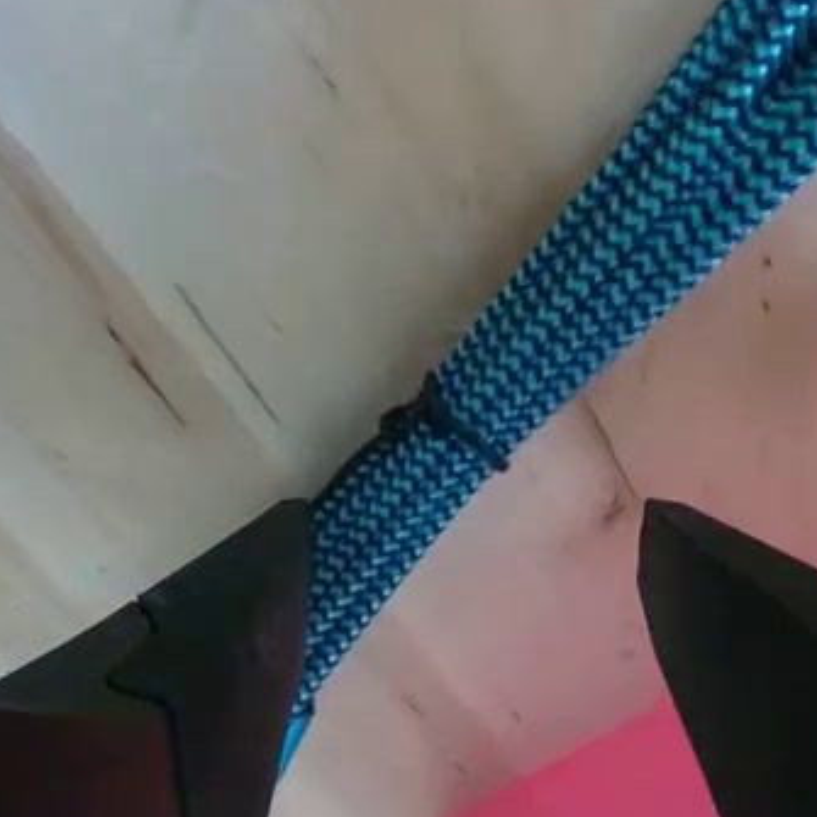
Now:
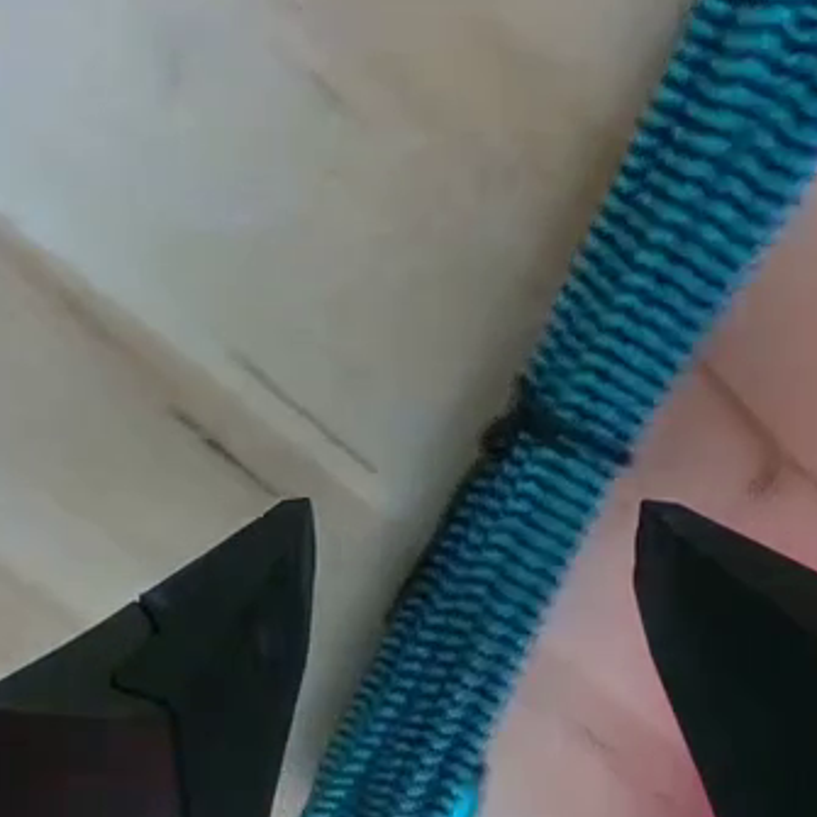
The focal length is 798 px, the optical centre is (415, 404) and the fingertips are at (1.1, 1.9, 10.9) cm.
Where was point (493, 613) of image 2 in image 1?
[356, 572]
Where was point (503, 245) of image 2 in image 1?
[437, 254]
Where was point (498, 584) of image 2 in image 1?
[367, 547]
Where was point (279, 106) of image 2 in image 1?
[272, 74]
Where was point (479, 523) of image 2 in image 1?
[363, 492]
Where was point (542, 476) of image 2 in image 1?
[429, 464]
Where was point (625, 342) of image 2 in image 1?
[527, 367]
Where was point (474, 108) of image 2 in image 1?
[445, 124]
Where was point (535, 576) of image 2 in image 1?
[399, 547]
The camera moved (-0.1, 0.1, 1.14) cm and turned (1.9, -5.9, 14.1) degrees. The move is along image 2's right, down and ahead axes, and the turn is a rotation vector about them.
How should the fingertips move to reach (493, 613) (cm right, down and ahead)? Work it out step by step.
Match in image 1: (356, 572)
Lens distortion: small
Without the rotation = (356, 572) rotated by (-1.9, 5.9, -14.1) degrees = (484, 599)
Disparity in y = 599 - 613 = -14 px
Pixels from centre = 599 - 404 = 195 px
Depth = (focal length * move down - pixels from centre * move ahead) / disparity = (798 * 0.1 - 195 * 1.14) / (-14) = (79.8 - 222.3) / (-14) = -142.5 / (-14) = 10.2 cm
Right of the camera = (x - centre x) * depth / focal length = (493 - 415) * 10.2 / 798 = 1.0 cm
Down from the camera = (y - centre y) * depth / focal length = (613 - 404) * 10.2 / 798 = 2.7 cm
From the fingertips = (right, down, depth) - fingertips = (1.0, 2.7, 10.2) - (1.1, 1.9, 10.9) = (-0.1, 0.8, -0.7) cm
Would the fingertips close on that exact spot? yes
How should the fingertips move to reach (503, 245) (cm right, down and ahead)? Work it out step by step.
Match in image 1: (437, 254)
Lens distortion: small
Without the rotation = (437, 254) rotated by (-1.9, 5.9, -14.1) degrees = (484, 269)
Disparity in y = 269 - 245 = 24 px
Pixels from centre = 269 - 404 = -135 px
Depth = (focal length * move down - pixels from centre * move ahead) / disparity = (798 * 0.1 - (-135) * 1.14) / 24 = (79.8 - (-153.9)) / 24 = 233.7 / 24 = 9.7 cm
Right of the camera = (x - centre x) * depth / focal length = (503 - 415) * 9.7 / 798 = 1.1 cm
Down from the camera = (y - centre y) * depth / focal length = (245 - 404) * 9.7 / 798 = -1.9 cm
From the fingertips = (right, down, depth) - fingertips = (1.1, -1.9, 9.7) - (1.1, 1.9, 10.9) = (0.0, -3.8, -1.2) cm
Would the fingertips close on that exact spot? no
